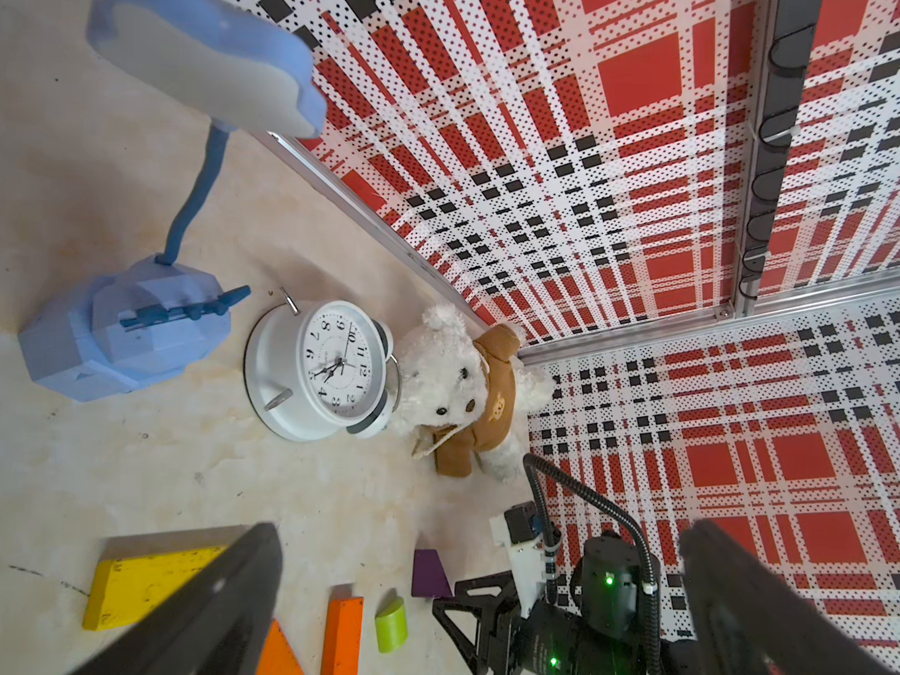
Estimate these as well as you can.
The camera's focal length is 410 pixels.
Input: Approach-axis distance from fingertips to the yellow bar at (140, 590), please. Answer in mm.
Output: Approximately 75 mm.
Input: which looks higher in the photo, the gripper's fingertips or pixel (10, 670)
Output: The gripper's fingertips are higher in the photo.
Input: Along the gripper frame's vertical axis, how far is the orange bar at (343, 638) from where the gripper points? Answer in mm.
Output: You'd move 288 mm down.
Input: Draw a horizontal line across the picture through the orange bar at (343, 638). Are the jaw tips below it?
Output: No.
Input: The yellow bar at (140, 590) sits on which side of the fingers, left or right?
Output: Easy: left.
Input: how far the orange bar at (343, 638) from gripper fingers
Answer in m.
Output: I'd put it at 0.333 m.
